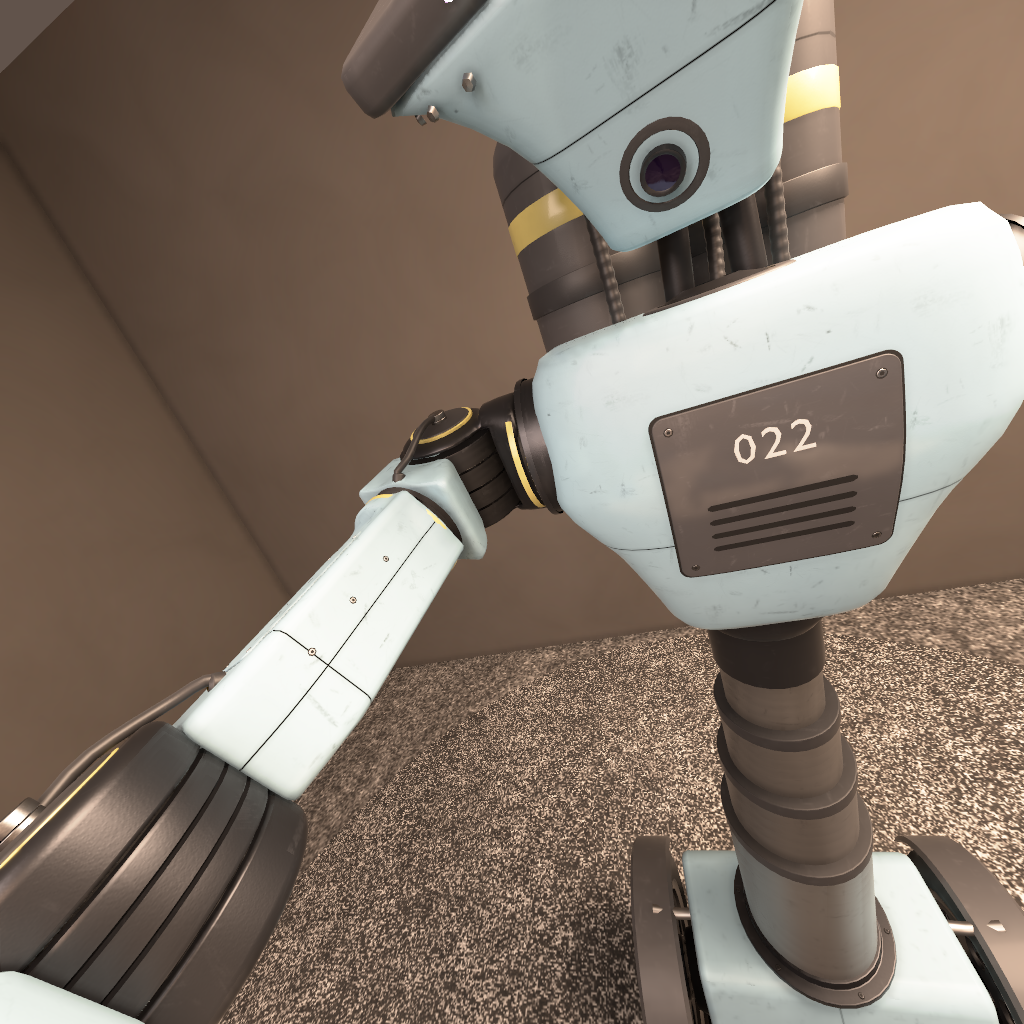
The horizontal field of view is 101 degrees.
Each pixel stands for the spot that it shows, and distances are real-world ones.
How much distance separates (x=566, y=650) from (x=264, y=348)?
1.733 metres

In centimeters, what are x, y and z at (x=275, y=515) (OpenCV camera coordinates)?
(-107.9, 1.6, 190.6)

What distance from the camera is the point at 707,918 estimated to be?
662 mm

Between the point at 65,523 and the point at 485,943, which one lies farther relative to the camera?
the point at 65,523

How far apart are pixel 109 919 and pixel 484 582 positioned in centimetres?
172.3

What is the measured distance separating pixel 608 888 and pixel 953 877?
0.712 meters

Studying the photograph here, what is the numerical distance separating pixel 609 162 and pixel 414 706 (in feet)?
6.638

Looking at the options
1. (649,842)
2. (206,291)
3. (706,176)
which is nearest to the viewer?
(706,176)

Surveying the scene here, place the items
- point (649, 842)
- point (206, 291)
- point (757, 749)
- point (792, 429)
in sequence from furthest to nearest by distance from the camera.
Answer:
point (206, 291) > point (649, 842) > point (757, 749) > point (792, 429)

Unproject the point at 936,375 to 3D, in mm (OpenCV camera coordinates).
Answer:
(240, -77, 236)

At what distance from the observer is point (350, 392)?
158.9 cm

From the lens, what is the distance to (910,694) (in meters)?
1.212

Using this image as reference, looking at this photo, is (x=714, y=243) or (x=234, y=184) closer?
(x=714, y=243)

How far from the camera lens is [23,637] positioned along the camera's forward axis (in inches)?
47.93

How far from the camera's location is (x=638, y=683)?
157.4cm

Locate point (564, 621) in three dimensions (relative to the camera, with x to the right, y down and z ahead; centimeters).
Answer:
(23.3, 48.6, 185.6)

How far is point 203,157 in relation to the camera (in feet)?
4.414

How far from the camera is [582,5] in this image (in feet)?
0.583

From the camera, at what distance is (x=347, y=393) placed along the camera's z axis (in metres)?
1.593

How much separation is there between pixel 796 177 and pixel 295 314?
160.1cm

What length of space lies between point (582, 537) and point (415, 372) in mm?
888

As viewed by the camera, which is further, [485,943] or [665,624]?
[665,624]

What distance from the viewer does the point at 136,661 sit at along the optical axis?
4.773ft
